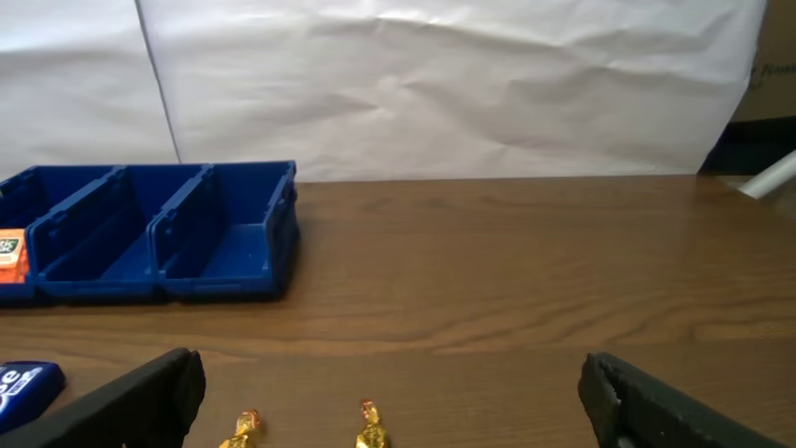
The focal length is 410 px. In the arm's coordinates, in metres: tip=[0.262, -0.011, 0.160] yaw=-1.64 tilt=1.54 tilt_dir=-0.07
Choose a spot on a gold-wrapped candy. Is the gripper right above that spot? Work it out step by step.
Gold-wrapped candy: pixel (244, 431)
Where the gripper would land: below the picture
Offset right in the picture ≈ -0.100 m
Offset up in the picture ≈ 0.086 m
Picture right, in the arm's axes = (cos(yaw), sin(yaw)) = (cos(-1.64), sin(-1.64)) = (-0.069, -0.998)
Picture up, in the arm's axes = (-sin(yaw), cos(yaw)) = (0.998, -0.069)
Move = offset right × picture right + offset up × picture up = -0.100 × (-0.069, -0.998) + 0.086 × (0.998, -0.069) = (0.093, 0.094) m
New position = tip + move = (0.262, -0.011) + (0.093, 0.094) = (0.355, 0.083) m
Distance to move = √(0.093² + 0.094²) = 0.132 m
Lined up (within 0.02 m)? 0.132 ≥ 0.02, so no
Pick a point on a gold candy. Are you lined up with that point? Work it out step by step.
Gold candy: pixel (374, 431)
Where the gripper would land: below the picture
Offset right in the picture ≈ -0.017 m
Offset up in the picture ≈ 0.085 m
Picture right, in the arm's axes = (cos(yaw), sin(yaw)) = (cos(-1.64), sin(-1.64)) = (-0.069, -0.998)
Picture up, in the arm's axes = (-sin(yaw), cos(yaw)) = (0.998, -0.069)
Move = offset right × picture right + offset up × picture up = -0.017 × (-0.069, -0.998) + 0.085 × (0.998, -0.069) = (0.086, 0.011) m
New position = tip + move = (0.262, -0.011) + (0.086, 0.011) = (0.348, 0.000) m
Distance to move = √(0.086² + 0.011²) = 0.087 m
Lined up (within 0.02 m)? 0.087 ≥ 0.02, so no
